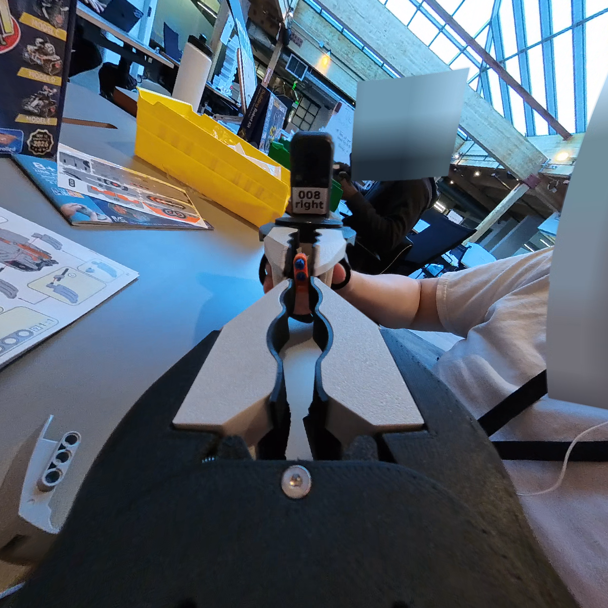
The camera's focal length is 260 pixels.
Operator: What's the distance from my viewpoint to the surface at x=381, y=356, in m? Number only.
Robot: 0.084
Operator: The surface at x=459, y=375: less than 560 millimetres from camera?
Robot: yes
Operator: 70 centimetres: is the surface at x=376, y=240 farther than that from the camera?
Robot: yes
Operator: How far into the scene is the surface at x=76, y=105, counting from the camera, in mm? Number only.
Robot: 491
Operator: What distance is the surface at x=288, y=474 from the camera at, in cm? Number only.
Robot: 5.2
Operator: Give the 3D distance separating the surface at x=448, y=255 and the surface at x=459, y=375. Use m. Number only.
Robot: 3.990
